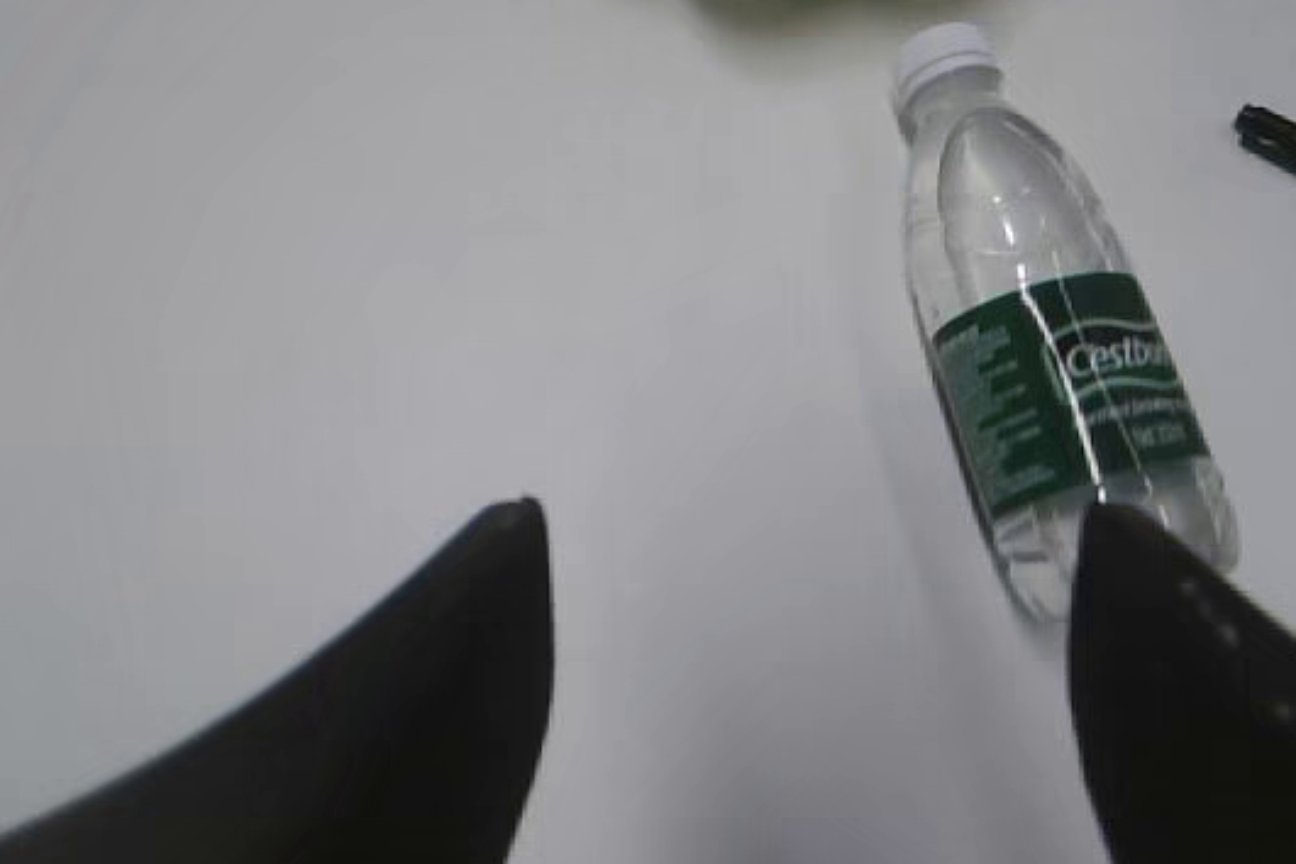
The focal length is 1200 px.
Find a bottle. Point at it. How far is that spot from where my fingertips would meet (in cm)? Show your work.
Where the fingertips would meet: pixel (803, 582), depth ≈ 12.0 cm
Bottle: pixel (1060, 384), depth ≈ 30.7 cm
Forward = object depth - fingertip depth = 30.7 - 12.0 = 18.7 cm
Right of the fingertips ≈ 6.9 cm
Down from the fingertips ≈ -0.2 cm
Total distance = √(forward² + right² + down²) = √(18.7² + 6.9² + (-0.2)²) = 19.9 cm
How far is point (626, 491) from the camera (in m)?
0.341
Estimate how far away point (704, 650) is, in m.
0.323
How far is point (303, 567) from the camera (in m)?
0.328
